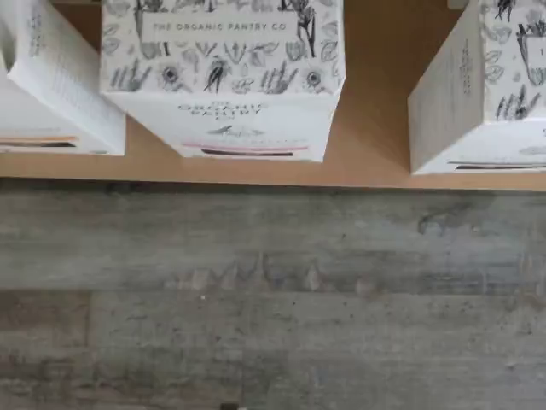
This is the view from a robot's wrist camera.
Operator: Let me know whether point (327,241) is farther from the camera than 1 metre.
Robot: Nope.
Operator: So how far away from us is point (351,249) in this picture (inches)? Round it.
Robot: 20 inches.
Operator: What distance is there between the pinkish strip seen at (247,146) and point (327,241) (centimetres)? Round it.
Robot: 17 centimetres.
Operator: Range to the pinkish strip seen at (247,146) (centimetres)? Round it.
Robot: 36 centimetres.
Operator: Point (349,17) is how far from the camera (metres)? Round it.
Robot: 0.44 metres.
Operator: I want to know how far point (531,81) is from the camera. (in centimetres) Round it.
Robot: 25 centimetres.
